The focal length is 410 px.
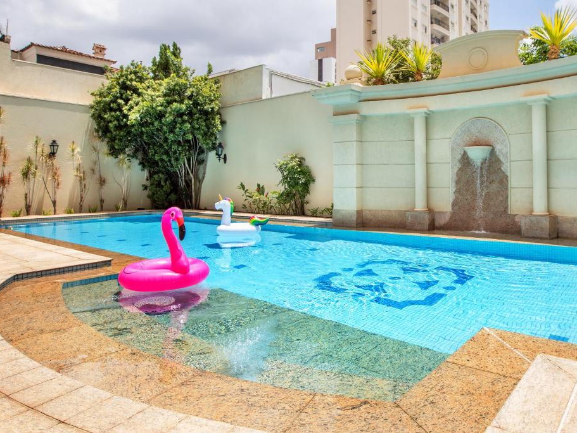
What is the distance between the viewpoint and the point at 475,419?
81.3 inches

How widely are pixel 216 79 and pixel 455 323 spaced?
14.5m

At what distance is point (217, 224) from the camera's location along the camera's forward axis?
13054 mm

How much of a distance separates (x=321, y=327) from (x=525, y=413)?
2257 mm

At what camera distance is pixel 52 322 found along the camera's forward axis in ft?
11.8

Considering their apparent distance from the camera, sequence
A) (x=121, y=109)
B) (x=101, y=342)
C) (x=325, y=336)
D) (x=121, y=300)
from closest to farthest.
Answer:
(x=101, y=342) < (x=325, y=336) < (x=121, y=300) < (x=121, y=109)

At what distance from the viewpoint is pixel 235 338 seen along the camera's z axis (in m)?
3.66

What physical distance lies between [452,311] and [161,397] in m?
3.32

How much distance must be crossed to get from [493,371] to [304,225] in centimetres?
874

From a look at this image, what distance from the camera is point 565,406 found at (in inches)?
77.2

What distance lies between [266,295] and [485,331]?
262cm

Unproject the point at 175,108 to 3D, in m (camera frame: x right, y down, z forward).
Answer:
(-3.89, -3.69, 14.16)

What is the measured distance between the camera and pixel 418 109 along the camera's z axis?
9.72 metres

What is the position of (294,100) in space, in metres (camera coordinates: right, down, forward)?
(0.19, -3.81, 13.62)

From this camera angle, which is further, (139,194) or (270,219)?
(139,194)

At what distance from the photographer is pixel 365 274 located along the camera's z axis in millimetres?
6325

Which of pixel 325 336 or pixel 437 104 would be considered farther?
pixel 437 104

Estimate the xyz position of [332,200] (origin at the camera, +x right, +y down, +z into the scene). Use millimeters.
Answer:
(1346, -481, 12576)

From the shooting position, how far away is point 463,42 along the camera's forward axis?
30.7ft

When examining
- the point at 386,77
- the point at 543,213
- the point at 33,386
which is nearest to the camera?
the point at 33,386

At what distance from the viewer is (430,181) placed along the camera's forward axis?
1005cm

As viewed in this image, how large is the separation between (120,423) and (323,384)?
135cm

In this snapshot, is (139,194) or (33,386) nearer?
(33,386)
